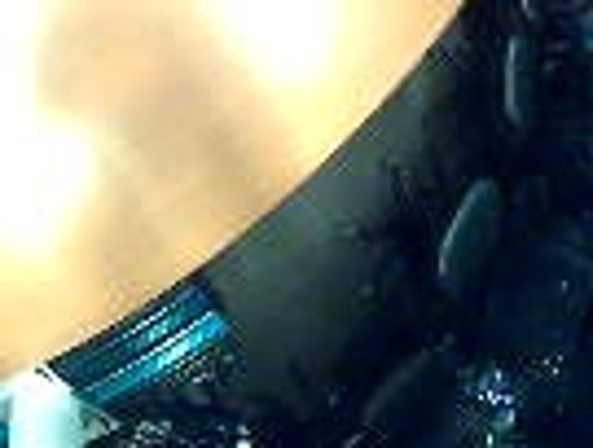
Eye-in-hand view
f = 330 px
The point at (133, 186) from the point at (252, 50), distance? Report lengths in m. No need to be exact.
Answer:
0.22
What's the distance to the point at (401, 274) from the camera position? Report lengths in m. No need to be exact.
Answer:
2.03
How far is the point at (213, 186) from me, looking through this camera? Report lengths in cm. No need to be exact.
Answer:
39
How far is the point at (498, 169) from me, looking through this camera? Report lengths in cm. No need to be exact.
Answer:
254
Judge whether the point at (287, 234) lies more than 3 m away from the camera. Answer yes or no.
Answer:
no
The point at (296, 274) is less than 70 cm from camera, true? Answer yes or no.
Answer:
no
